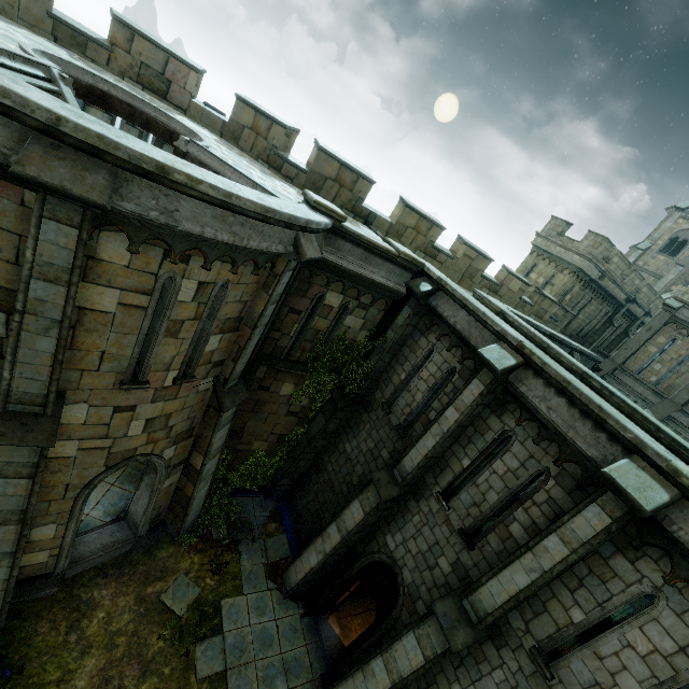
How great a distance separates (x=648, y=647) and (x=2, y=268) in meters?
11.0

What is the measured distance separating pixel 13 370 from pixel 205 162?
5.26m

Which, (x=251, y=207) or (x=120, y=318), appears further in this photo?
(x=120, y=318)

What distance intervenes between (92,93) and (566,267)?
78.9 feet

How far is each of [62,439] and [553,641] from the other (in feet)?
32.5

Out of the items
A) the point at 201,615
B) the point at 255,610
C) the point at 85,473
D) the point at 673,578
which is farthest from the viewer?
the point at 255,610

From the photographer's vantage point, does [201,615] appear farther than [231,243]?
Yes

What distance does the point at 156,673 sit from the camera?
8281mm

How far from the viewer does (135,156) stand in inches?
167

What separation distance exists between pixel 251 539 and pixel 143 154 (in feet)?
38.6

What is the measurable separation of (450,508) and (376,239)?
7260mm

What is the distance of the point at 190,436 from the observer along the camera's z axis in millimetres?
9234

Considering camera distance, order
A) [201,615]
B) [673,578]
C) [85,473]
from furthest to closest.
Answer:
[201,615] → [85,473] → [673,578]

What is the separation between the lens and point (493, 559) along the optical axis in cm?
737

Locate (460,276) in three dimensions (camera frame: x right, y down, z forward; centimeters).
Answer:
(550, -325, 1638)

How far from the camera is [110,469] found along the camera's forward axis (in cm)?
760

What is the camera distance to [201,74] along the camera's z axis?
11328 mm

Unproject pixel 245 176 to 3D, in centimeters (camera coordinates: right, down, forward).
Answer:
(-210, -359, 733)

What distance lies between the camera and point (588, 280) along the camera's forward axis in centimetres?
2217

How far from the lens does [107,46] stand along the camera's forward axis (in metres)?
9.96

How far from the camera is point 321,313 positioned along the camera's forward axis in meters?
10.4

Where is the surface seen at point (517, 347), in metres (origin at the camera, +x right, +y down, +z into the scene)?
(3.83, 0.06, 7.63)

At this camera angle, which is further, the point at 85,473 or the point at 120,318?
the point at 85,473
